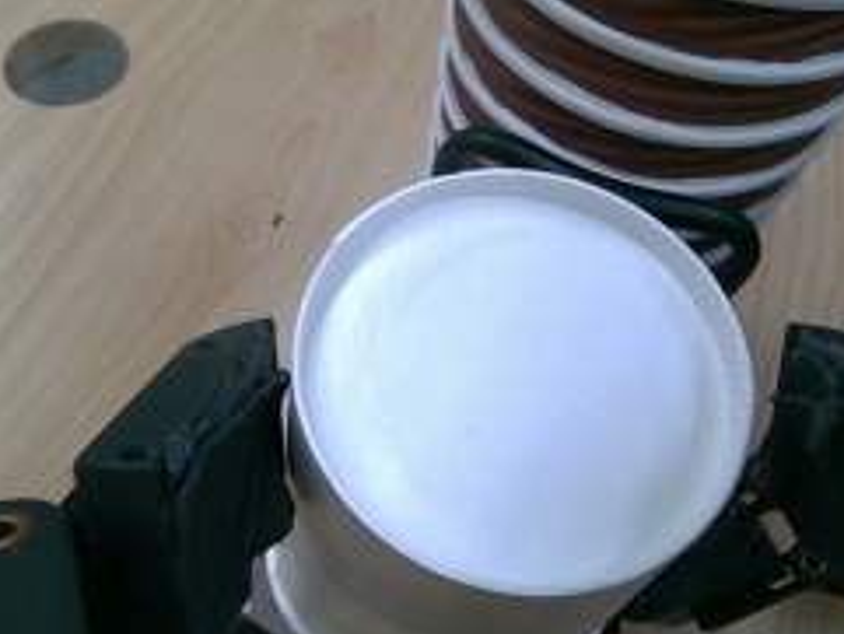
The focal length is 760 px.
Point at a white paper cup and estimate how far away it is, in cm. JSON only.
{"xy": [520, 422], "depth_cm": 8.6}
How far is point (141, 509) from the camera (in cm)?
6.8
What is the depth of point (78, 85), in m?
0.308
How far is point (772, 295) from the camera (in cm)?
29.1
